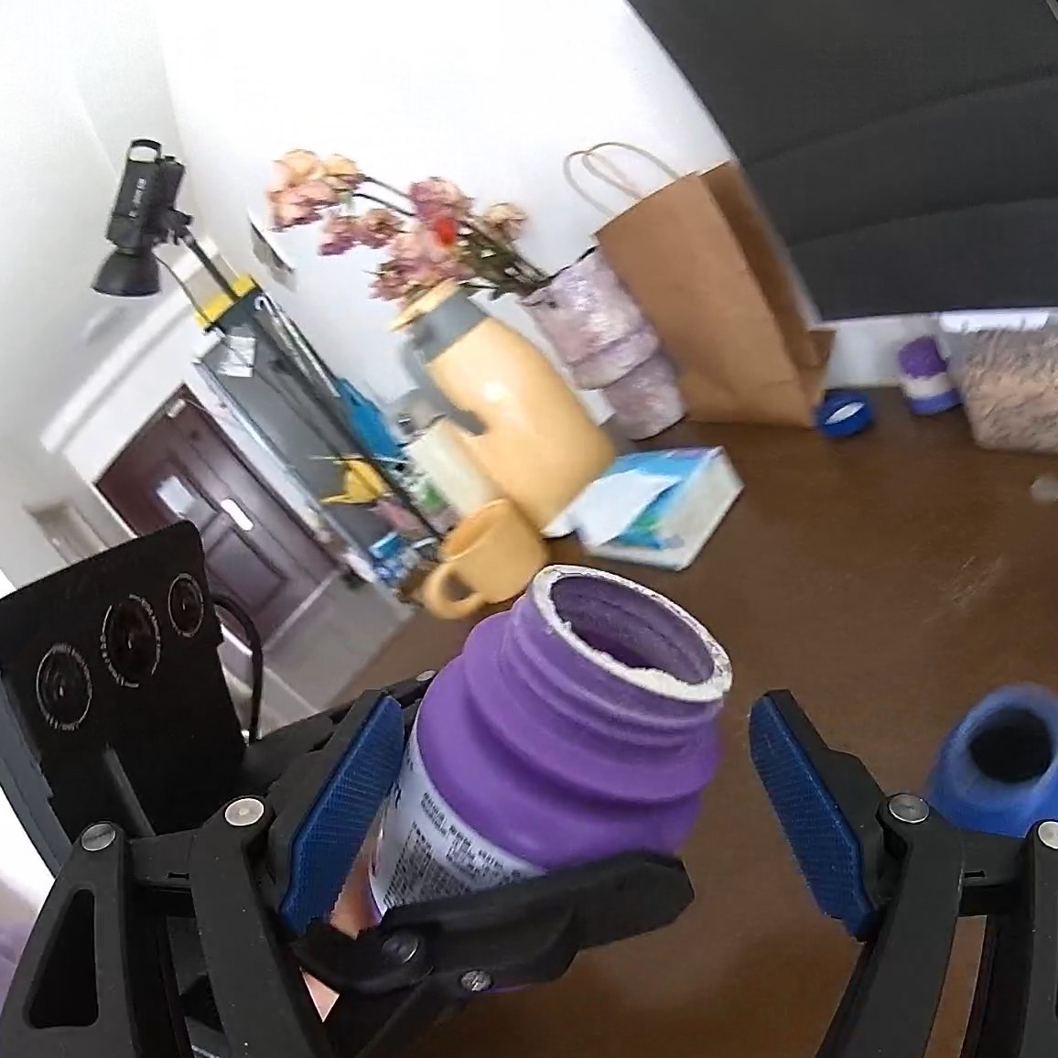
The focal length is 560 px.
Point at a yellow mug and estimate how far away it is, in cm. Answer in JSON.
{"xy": [486, 565], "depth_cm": 59.1}
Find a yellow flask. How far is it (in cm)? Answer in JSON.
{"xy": [504, 418], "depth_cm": 56.6}
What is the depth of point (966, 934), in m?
0.15
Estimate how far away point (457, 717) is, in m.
0.09
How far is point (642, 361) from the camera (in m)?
0.65
